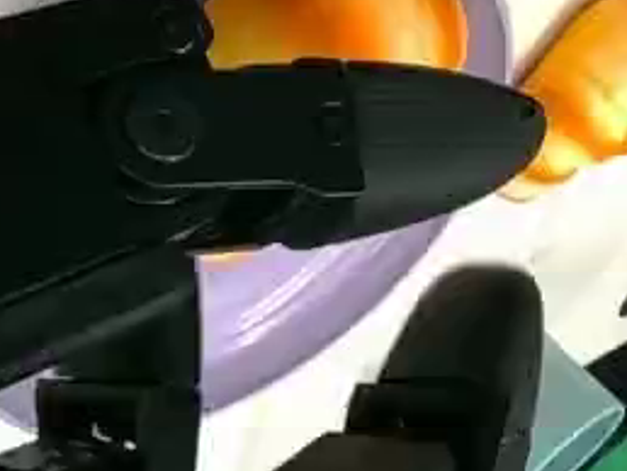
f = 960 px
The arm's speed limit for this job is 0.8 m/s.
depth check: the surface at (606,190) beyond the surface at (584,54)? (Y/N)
Y
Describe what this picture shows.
Black gripper fingers reach over a white surface with a purple dish, shiny orange-brown items that look like bread, and a pale blue-green object near the lower right corner.
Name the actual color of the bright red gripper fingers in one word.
Black
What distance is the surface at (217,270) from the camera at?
The estimated depth of the surface at (217,270) from the camera is 34.1 cm.
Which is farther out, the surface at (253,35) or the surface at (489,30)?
Between the surface at (253,35) and the surface at (489,30), the object deeper in the scene is the surface at (489,30).
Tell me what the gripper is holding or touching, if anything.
The gripper doesn't appear to be holding anything; its black fingers are open.
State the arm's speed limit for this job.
The arm's speed limit is 0.8 m/s.
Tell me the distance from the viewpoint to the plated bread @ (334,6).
The camera is separated from the plated bread @ (334,6) by 25.0 cm.
